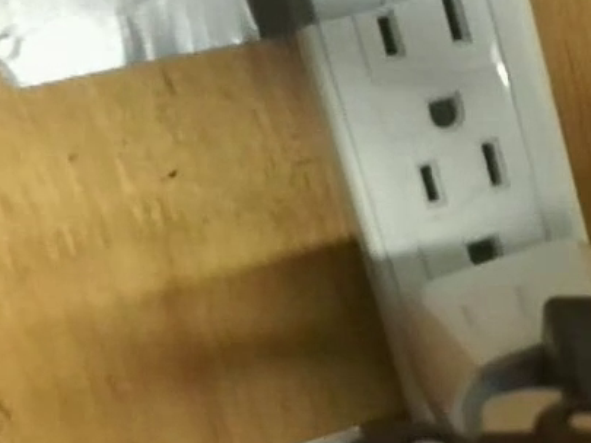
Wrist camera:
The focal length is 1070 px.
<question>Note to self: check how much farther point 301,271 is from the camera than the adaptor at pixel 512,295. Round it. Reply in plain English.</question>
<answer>5 centimetres.</answer>
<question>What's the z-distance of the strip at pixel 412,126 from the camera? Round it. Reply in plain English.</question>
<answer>21 centimetres, roughly.</answer>
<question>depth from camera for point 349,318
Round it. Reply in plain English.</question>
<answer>About 24 centimetres from the camera.</answer>
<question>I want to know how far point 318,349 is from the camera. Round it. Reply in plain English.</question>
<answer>Estimated at 24 centimetres.</answer>
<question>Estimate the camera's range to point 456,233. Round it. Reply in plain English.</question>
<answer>Its depth is about 21 centimetres.</answer>
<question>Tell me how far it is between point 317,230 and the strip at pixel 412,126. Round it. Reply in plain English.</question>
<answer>Around 4 centimetres.</answer>
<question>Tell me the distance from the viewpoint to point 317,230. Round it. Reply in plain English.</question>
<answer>I'd say 24 centimetres.</answer>
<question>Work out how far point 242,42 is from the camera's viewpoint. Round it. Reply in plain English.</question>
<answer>Point 242,42 sits about 23 centimetres away.</answer>
